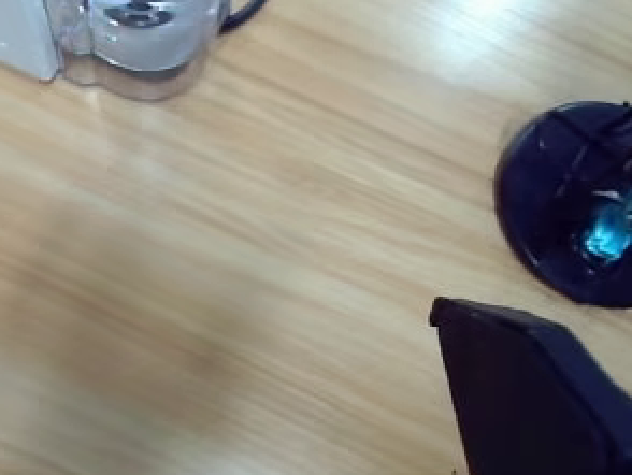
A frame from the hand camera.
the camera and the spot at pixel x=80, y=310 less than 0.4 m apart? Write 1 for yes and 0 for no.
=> 1
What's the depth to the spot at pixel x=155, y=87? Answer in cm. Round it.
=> 32 cm
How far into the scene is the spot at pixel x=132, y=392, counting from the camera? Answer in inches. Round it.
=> 11 in
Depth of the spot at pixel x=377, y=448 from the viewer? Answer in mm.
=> 299 mm
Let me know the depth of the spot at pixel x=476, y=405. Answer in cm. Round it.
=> 11 cm
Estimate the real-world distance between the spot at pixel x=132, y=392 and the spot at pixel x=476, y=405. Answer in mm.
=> 207 mm
